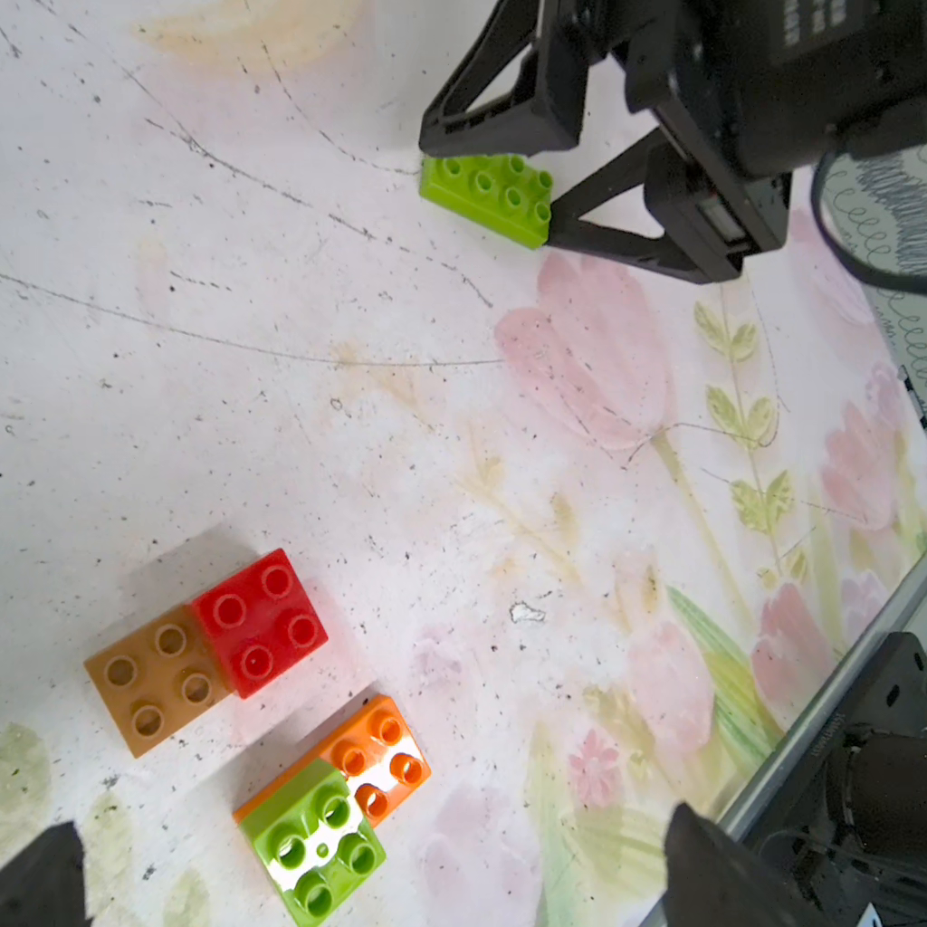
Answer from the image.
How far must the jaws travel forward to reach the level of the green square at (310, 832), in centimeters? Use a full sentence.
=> To be level with the green square at (310, 832), the gripper must still advance 6.0 centimeters.
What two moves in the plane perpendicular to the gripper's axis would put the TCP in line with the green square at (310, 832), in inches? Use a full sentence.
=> In gripper coordinates, pointing the fingers straight at the green square at (310, 832) calls for a shift of 0.8 inches to the left and 2.9 inches down.
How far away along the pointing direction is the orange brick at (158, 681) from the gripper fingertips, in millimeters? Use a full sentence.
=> The fingertips would draw even with the orange brick at (158, 681) after a forward move of 84 millimeters.
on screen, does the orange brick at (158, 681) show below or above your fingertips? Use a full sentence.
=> In the photo, the orange brick at (158, 681) is above the fingertips.
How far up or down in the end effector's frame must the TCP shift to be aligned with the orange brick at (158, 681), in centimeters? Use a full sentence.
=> The up/down offset of the orange brick at (158, 681) from the tool axis, in the tool frame, is 4.0 centimeters down.
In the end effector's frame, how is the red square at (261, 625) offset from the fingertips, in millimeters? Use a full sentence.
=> In the gripper frame, the offset from the fingertips to the red square at (261, 625) is 36 millimeters to the left, 24 millimeters down and 89 millimeters forward.
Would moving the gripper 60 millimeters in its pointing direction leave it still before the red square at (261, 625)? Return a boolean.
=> True
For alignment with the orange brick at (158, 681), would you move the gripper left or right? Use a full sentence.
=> Relative to my fingers, the orange brick at (158, 681) is on my left.
